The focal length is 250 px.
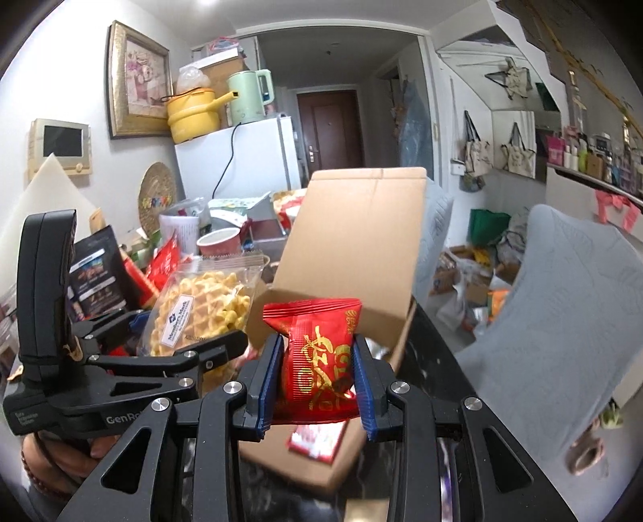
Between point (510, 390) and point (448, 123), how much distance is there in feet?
5.863

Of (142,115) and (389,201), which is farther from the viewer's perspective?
(142,115)

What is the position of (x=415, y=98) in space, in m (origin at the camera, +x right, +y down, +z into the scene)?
(0.819, -1.461, 1.554)

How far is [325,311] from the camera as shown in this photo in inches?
4.68

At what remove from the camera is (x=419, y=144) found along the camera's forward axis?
66.02 inches

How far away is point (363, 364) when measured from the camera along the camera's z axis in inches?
3.55

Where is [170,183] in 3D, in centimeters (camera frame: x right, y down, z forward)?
(-47.1, -29.3, 65.7)

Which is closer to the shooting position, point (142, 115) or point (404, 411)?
point (404, 411)

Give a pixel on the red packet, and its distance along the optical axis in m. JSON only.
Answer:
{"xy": [320, 366], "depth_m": 0.097}

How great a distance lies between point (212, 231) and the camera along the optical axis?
0.624 meters

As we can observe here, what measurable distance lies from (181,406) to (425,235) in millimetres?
573

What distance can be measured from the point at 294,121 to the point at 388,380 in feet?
12.432

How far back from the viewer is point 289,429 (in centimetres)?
27.1

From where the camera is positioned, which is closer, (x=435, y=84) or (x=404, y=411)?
(x=404, y=411)

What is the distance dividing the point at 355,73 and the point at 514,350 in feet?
11.176

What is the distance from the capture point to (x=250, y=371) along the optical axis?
0.090 meters

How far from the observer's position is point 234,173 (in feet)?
2.956

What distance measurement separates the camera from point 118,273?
0.333 m
